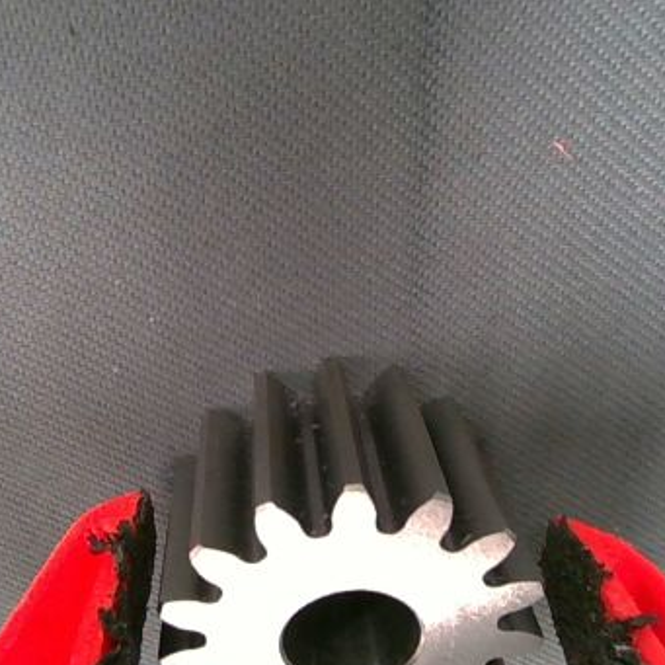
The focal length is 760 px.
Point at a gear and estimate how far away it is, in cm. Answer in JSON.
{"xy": [338, 623], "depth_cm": 9.0}
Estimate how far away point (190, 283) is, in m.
0.088
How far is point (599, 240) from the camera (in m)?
0.088
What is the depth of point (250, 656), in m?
0.081
